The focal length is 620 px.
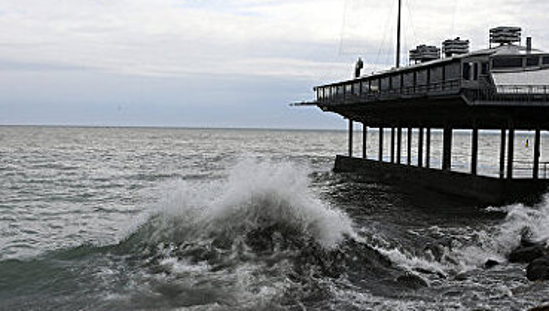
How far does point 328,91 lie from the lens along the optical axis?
193 feet

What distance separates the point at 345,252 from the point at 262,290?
15.1 ft

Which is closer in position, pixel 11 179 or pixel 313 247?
pixel 313 247

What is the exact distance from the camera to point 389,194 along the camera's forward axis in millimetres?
38833

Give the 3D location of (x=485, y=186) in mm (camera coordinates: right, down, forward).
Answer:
(11150, 1639, 31500)

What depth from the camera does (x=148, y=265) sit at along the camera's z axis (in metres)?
18.3

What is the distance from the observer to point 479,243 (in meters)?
20.7

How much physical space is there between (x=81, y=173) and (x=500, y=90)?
130ft

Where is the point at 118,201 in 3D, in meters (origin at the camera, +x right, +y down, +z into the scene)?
(-8.83, 2.67, 36.51)

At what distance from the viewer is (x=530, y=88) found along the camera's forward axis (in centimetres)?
2997

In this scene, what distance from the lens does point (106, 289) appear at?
15589 millimetres

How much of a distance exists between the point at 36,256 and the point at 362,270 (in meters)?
10.4

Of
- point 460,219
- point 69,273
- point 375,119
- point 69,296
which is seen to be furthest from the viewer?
point 375,119

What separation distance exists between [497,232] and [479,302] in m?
10.4

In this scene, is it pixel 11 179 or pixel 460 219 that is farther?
pixel 11 179

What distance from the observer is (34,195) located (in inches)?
1523

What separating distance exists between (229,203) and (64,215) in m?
11.5

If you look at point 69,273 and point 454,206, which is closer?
point 69,273

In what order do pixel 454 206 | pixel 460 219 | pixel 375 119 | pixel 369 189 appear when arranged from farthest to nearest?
pixel 375 119 → pixel 369 189 → pixel 454 206 → pixel 460 219

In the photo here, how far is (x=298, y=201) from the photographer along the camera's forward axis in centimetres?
2173

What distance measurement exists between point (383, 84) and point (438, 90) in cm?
1102

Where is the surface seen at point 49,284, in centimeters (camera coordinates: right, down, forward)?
(-575, 336, 1663)

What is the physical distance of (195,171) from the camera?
62.9m
